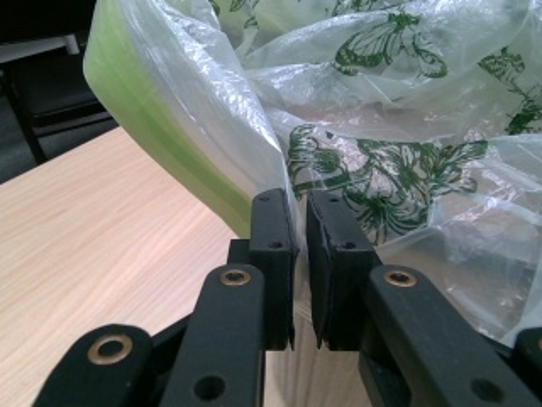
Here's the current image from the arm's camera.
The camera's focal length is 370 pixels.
Assess if the spot at pixel [393, 117] is at a larger distance from the camera than the spot at pixel [224, 189]. yes
Quick check: how far is the spot at pixel [224, 111] from the spot at pixel [224, 189]? Give it in inches. around 1.3 in
Find the distance between the spot at pixel [393, 117] and the spot at pixel [29, 51]. Give it in inches. around 85.7 in
Give me the range from the camera to the spot at pixel [24, 277]. Give it in inches. around 15.1 in
